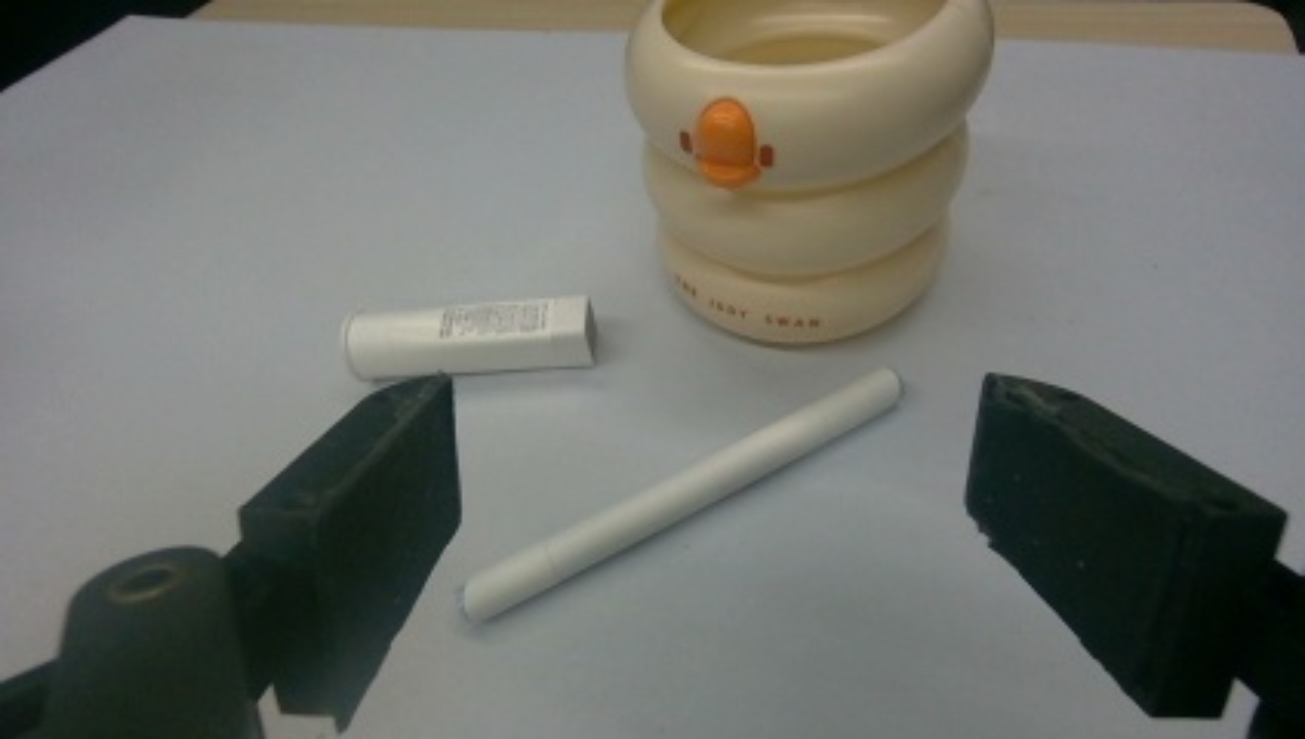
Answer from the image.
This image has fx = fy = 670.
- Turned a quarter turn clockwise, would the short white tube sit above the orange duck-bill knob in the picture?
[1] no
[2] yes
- 2
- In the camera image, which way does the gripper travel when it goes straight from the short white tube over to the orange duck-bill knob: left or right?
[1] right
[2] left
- 1
